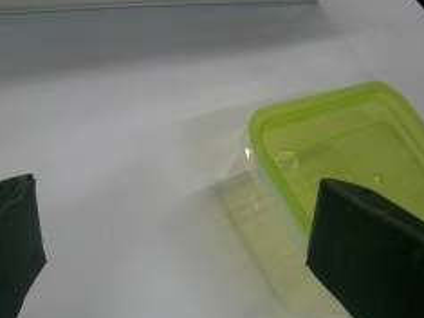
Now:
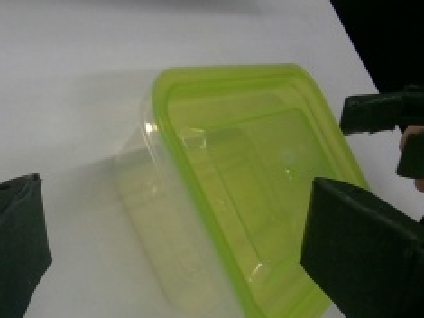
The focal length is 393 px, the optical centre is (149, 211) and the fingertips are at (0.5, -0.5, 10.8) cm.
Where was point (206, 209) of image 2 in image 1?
[303, 215]
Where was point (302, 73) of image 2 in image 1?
[386, 88]
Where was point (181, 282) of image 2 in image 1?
[288, 282]
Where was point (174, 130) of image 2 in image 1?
[268, 155]
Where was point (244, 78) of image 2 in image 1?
[328, 103]
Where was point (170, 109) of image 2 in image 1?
[265, 137]
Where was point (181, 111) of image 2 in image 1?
[275, 137]
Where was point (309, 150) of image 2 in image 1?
[399, 158]
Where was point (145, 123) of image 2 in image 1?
[245, 150]
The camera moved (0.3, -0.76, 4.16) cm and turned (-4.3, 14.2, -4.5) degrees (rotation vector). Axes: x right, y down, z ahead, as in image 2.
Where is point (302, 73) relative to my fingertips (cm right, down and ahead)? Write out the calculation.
In image 1: (386, 88)
Lens distortion: small, but the shift is too small to rely on once the turn is undone
Depth ≈ 22.6 cm
Right of the camera = (x - centre x) * depth / focal length = (302 - 149) * 22.6 / 393 = 8.8 cm
Down from the camera = (y - centre y) * depth / focal length = (73 - 211) * 22.6 / 393 = -7.9 cm
Offset = (right, down, depth) - fingertips = (8.8, -7.9, 22.6) - (0.5, -0.5, 10.8) = (8.3, -7.4, 11.8) cm
Between the fingers? no
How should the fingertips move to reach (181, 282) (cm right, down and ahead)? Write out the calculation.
In image 1: (288, 282)
Lens distortion: small
With the camera's turn undone = (288, 282) rotated by (4.3, -14.2, 4.5) degrees = (180, 255)
Parallax in y = 255 - 282 = -27 px
Pixels from centre = 255 - 211 = 44 px
Depth = (focal length * move down - pixels from centre * move ahead) / parallax = (393 * (-0.76) - 44 * 4.16) / (-27) = (-298.68 - 183.04) / (-27) = -481.72 / (-27) = 17.8 cm
Right of the camera = (x - centre x) * depth / focal length = (181 - 149) * 17.8 / 393 = 1.4 cm
Down from the camera = (y - centre y) * depth / focal length = (282 - 211) * 17.8 / 393 = 3.2 cm
Offset = (right, down, depth) - fingertips = (1.4, 3.2, 17.8) - (0.5, -0.5, 10.8) = (0.9, 3.7, 7.0) cm
Between the fingers? no
